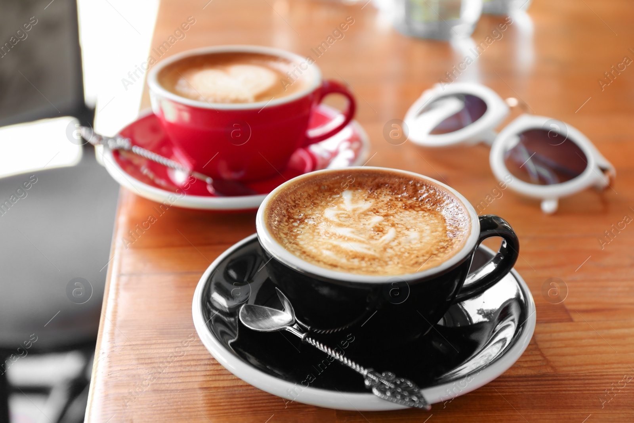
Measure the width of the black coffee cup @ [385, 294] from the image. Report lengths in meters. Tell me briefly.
About 0.097 m.

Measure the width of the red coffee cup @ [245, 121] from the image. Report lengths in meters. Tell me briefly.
About 0.079 m.

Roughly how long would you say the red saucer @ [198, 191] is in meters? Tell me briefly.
Probably 0.162 m.

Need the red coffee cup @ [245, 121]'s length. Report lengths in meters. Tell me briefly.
Roughly 0.112 m at its longest.

